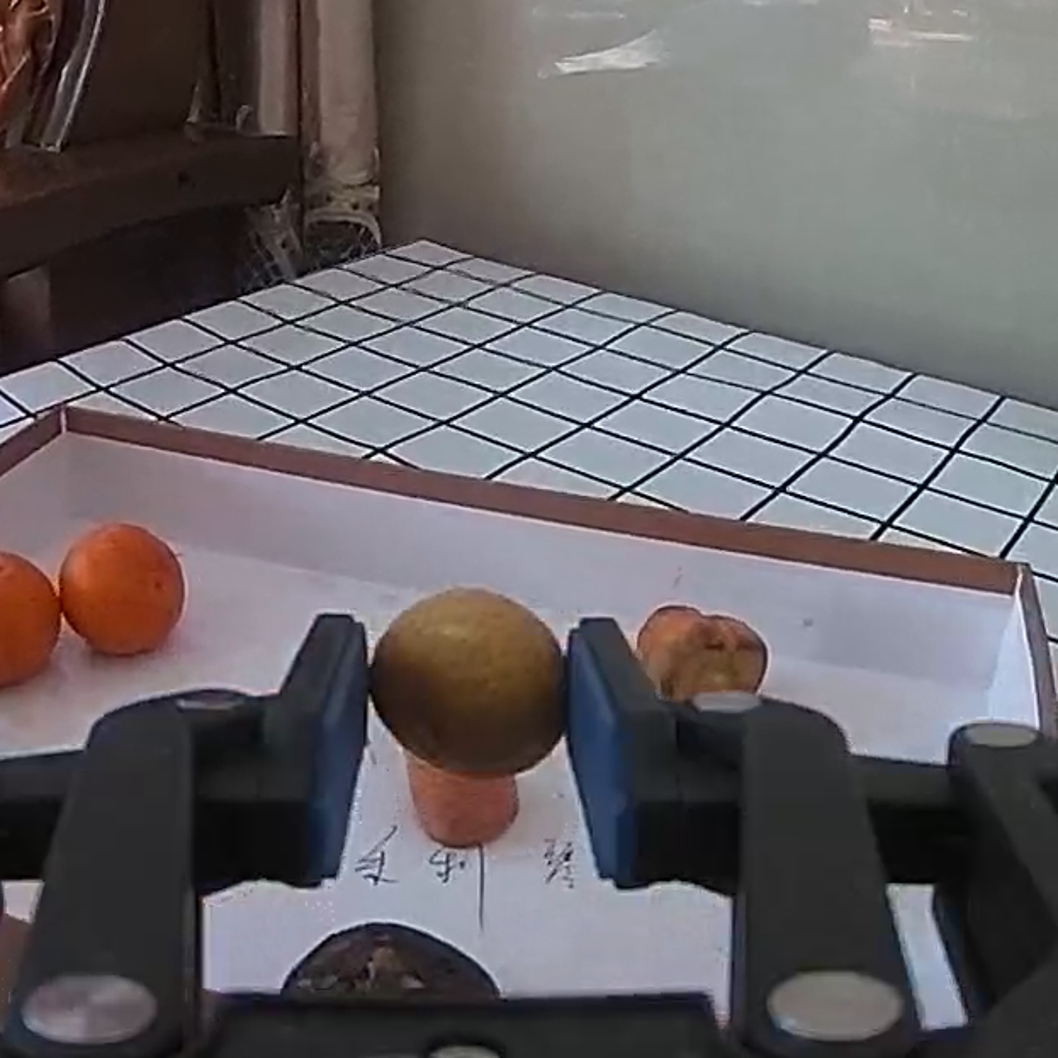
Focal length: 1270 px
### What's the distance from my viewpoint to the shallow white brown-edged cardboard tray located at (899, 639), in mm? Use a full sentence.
The shallow white brown-edged cardboard tray located at (899, 639) lies at roughly 365 millimetres from the camera.

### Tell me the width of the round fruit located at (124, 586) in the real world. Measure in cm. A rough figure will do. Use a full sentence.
To fit around the round fruit located at (124, 586), the fingers should spread 4 centimetres.

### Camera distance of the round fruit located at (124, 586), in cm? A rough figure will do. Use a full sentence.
The camera is separated from the round fruit located at (124, 586) by 37 centimetres.

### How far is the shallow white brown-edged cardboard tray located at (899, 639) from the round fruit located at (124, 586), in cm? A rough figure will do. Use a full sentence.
The distance from the shallow white brown-edged cardboard tray located at (899, 639) to the round fruit located at (124, 586) is 23 centimetres.

